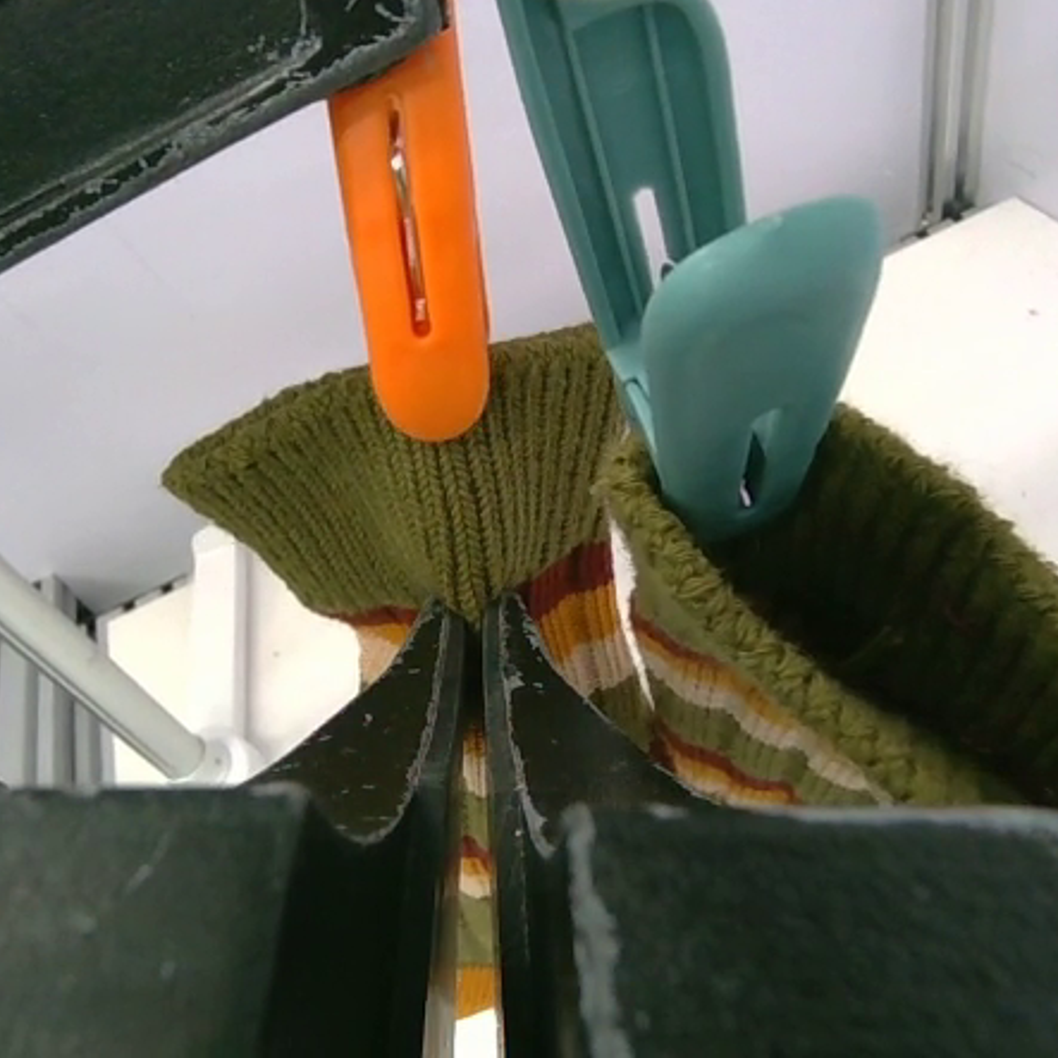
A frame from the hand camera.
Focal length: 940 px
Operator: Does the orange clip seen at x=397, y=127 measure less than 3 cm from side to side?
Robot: yes
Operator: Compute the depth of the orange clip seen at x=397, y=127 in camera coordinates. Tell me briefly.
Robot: Looks like 9.9 cm.
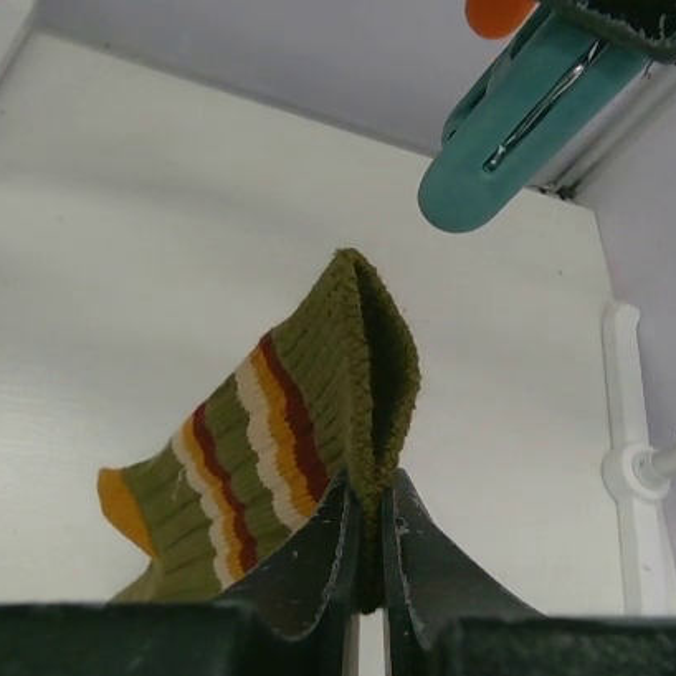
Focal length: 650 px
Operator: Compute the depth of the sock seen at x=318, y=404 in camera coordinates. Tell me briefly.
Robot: Looks like 15.3 cm.
